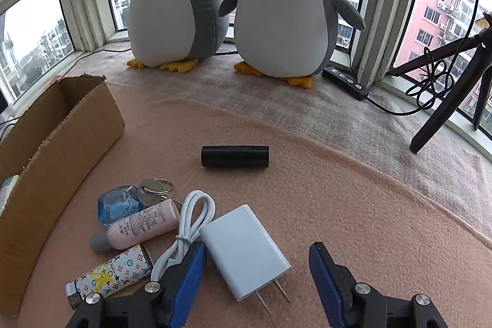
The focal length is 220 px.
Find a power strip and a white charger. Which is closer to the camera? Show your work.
Power strip: at (341, 79), depth ≈ 23.8 cm
White charger: at (248, 260), depth ≈ 11.0 cm
Depths: 11.0 < 23.8
Answer: white charger
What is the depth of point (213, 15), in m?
0.213
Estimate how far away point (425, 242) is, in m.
0.135
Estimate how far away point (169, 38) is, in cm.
22.4
